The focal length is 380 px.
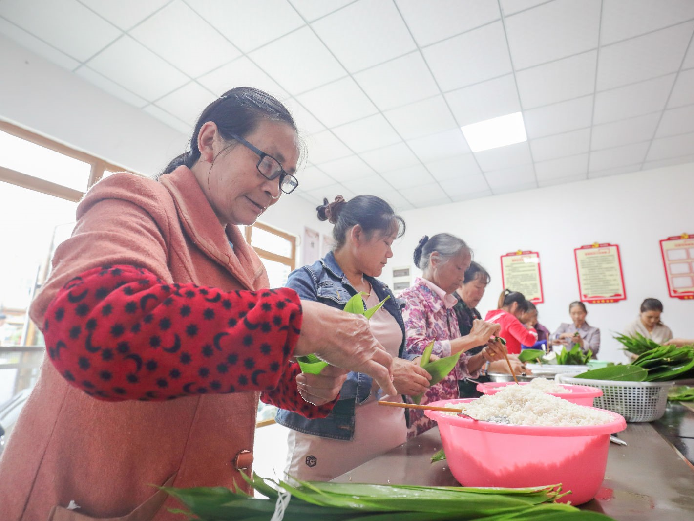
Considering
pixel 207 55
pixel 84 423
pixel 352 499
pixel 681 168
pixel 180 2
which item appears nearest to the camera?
pixel 352 499

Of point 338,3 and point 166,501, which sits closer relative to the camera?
point 166,501

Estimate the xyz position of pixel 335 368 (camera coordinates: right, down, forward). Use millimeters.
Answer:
(-24, 234, 826)

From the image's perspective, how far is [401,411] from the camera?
1492mm

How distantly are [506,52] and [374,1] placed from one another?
1.19m

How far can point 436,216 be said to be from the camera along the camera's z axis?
6.48 metres

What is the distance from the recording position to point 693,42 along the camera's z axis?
2.98 m

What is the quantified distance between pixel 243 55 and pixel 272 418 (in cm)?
439

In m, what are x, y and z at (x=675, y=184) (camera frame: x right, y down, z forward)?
(4.43, -1.02, 4.95)

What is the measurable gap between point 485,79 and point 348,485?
364 cm

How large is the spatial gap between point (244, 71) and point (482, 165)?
322 cm

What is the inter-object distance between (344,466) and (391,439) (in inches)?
7.6

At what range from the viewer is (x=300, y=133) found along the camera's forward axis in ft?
3.73

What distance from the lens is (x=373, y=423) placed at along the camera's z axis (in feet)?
4.51

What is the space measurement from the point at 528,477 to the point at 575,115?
170 inches

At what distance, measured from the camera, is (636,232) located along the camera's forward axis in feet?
16.6

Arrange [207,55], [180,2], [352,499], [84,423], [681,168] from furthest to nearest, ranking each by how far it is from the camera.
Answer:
[681,168], [207,55], [180,2], [84,423], [352,499]

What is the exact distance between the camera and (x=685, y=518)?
2.07 ft

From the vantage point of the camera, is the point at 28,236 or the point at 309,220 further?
the point at 309,220

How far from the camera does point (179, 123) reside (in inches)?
165

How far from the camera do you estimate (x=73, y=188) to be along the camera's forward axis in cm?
350

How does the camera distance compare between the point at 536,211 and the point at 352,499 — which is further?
the point at 536,211

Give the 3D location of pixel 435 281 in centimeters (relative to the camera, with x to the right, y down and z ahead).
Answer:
(52, 12, 219)
